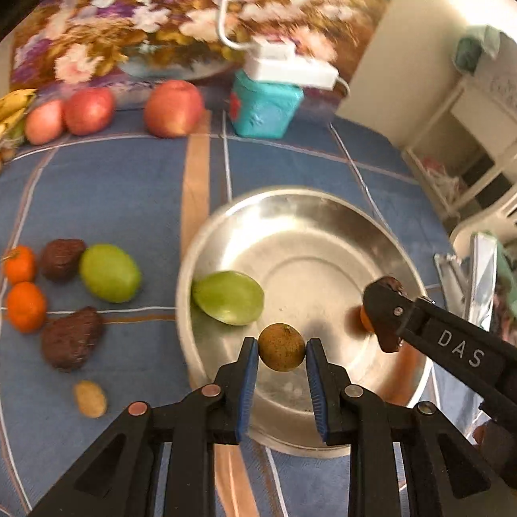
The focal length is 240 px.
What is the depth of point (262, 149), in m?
0.28
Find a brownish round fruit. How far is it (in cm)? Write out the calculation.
Pixel: (282, 347)
Edge pixels: (280, 322), (283, 371)
Size in the image = √((283 − 280)² + (371 − 322)²) = 49 px
Actual size ≈ 2.4 cm
Depth = focal length × actual size ÷ size in the image = 240 × 2.4 ÷ 49 = 11.8 cm
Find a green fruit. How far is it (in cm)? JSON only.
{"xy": [110, 273], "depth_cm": 13.6}
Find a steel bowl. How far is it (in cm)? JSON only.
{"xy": [313, 252], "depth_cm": 23.6}
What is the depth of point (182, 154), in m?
0.23
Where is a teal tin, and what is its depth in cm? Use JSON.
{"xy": [262, 110], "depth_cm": 24.9}
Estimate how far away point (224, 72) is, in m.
0.25
